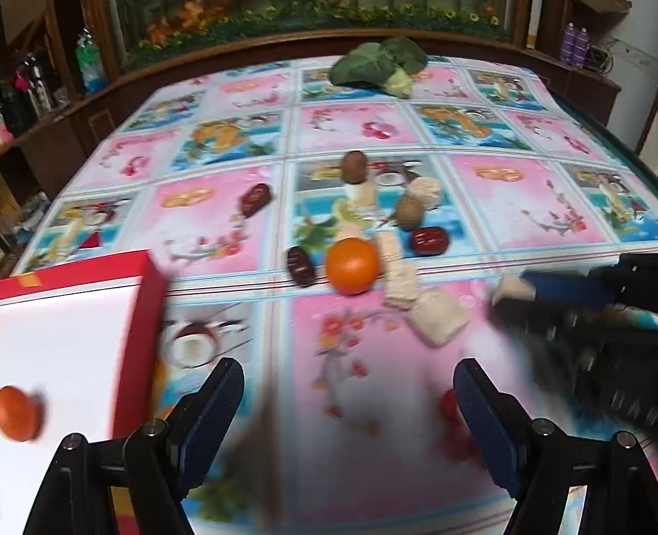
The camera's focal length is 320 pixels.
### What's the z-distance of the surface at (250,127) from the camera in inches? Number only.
13.9

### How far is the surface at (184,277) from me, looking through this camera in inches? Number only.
8.1

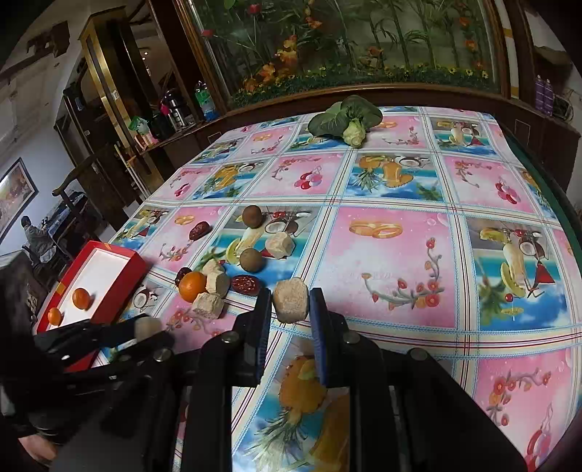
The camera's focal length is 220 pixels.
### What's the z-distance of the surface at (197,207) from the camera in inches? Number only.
14.1

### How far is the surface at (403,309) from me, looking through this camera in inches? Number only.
5.8

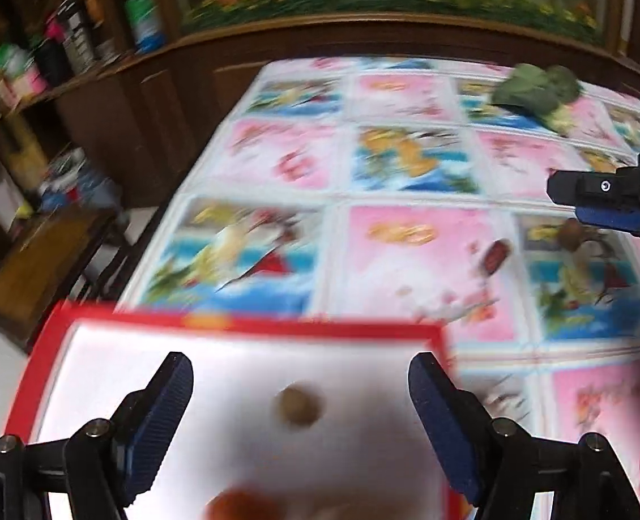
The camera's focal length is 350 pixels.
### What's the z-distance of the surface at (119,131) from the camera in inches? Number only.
48.2

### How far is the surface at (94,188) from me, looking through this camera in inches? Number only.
50.1

